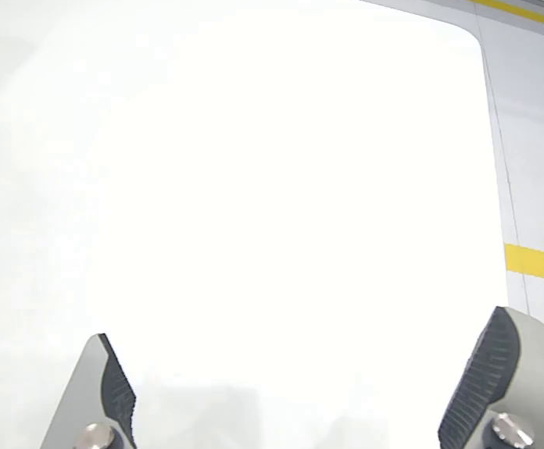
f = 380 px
**Question:** Please tell me the depth of the spot at pixel 428,235 as seen from the camera. Give it in centimetres.
**Answer:** 25.4

**Question:** Please tell me the depth of the spot at pixel 55,197 as seen from the camera. Give it in centimetres.
**Answer:** 25.9

**Question:** Please tell me the depth of the spot at pixel 382,294 as seen from the camera. Give it in centimetres.
**Answer:** 22.5

**Question:** Please tell me the depth of the spot at pixel 365,204 as seen from the camera. Give it in centimetres.
**Answer:** 26.8

**Question:** Please tell me the depth of the spot at pixel 303,436 as seen from the camera. Give it in centimetres.
**Answer:** 17.4

